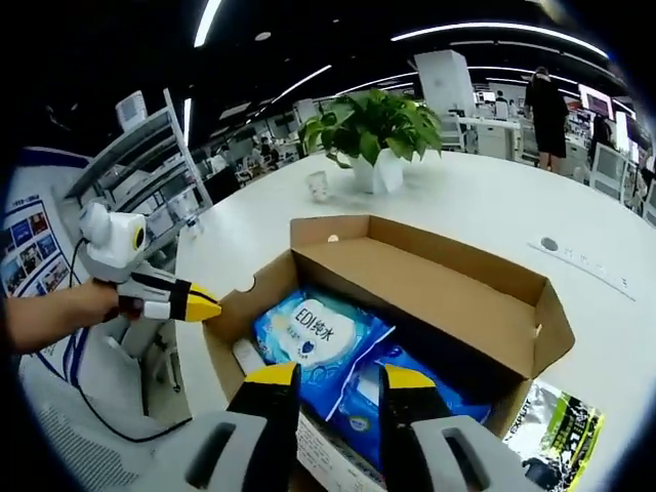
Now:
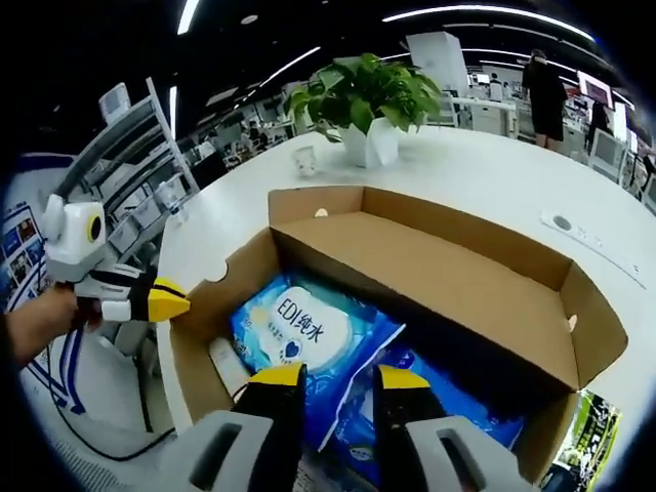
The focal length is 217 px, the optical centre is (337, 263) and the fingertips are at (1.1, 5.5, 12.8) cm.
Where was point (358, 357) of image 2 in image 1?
[358, 350]
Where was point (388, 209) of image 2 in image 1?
[390, 236]
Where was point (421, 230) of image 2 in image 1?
[417, 254]
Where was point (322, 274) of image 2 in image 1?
[333, 289]
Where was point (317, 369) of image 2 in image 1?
[327, 361]
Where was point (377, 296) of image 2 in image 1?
[375, 306]
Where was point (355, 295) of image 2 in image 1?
[358, 305]
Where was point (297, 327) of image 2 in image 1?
[312, 330]
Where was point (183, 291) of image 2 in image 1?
[215, 298]
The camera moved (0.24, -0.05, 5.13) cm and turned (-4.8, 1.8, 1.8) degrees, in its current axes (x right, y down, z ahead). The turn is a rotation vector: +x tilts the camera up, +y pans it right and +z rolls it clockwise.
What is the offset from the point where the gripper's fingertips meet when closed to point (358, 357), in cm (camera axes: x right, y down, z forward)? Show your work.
Match in image 1: (358, 350)
Lens distortion: small
Without the rotation = (358, 350) rotated by (4.8, -1.8, -1.8) degrees = (353, 329)
Disparity in y = 329 − 357 = -28 px
Pixels from centre = 329 − 263 = 66 px
Depth = (focal length × move down − pixels from centre × move ahead) / disparity = (217 × (-0.05) − 66 × 5.13) / (-28) = (-10.85 − 338.58) / (-28) = -349.43 / (-28) = 12.5 cm
Right of the camera ≈ 1.3 cm
Down from the camera ≈ 5.8 cm
Offset = (right, down, depth) − fingertips = (1.3, 5.8, 12.5) − (1.1, 5.5, 12.8) = (0.2, 0.3, -0.3) cm
Would the fingertips close on that exact spot? yes
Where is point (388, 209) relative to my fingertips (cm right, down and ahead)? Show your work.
Match in image 1: (390, 236)
Lens distortion: small
Without the rotation = (390, 236) rotated by (4.8, -1.8, -1.8) degrees = (382, 216)
Disparity in y = 216 − 209 = 7 px, too small to triangulate
Estimated depth ≈ 28.5 cm
Right of the camera ≈ 7.1 cm
Down from the camera ≈ -7.4 cm
Offset = (right, down, depth) − fingertips = (7.1, -7.4, 28.5) − (1.1, 5.5, 12.8) = (6.0, -12.9, 15.7) cm
Would the fingertips close on that exact spot? no
